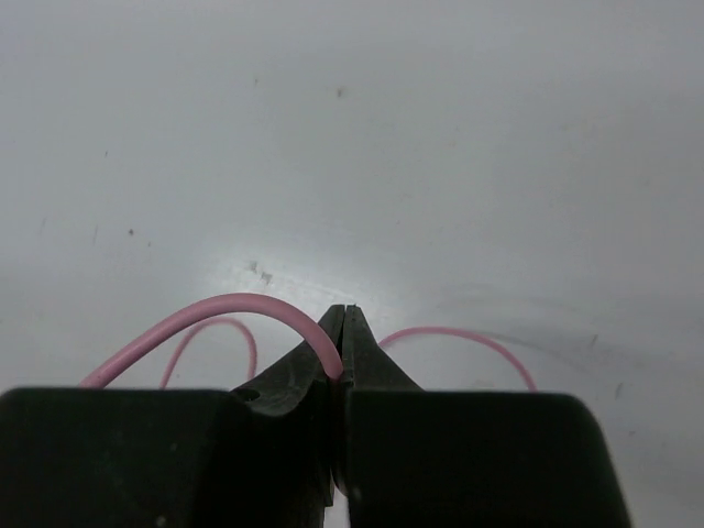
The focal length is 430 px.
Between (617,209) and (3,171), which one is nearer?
(617,209)

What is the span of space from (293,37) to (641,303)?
1.186 ft

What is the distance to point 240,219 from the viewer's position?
1.241 ft

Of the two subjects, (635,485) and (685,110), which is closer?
(635,485)

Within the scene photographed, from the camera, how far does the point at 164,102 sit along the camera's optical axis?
41.2 centimetres

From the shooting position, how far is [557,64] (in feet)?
1.11

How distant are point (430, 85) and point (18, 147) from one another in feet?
1.39

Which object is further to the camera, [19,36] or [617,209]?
[19,36]

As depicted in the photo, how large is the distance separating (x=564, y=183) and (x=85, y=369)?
44.1cm

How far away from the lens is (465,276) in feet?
1.09

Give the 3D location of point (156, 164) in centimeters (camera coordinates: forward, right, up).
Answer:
(40.5, -19.3, 9.1)

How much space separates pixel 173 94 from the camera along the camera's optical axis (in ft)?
1.35

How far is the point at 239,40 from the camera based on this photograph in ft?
1.32

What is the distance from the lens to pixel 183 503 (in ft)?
0.10

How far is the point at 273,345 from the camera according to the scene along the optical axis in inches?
14.02

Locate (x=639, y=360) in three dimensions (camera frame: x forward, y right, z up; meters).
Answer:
(0.299, 0.194, -0.070)

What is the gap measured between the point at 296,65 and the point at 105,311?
0.936ft

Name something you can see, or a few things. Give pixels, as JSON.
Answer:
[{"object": "thin pink cord", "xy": [210, 314]}]
